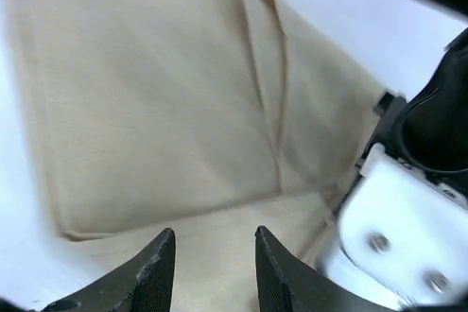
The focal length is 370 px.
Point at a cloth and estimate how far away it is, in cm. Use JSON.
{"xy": [188, 108], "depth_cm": 26.3}
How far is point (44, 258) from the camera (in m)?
0.227
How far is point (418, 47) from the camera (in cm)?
32.7
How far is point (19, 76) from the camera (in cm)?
23.5
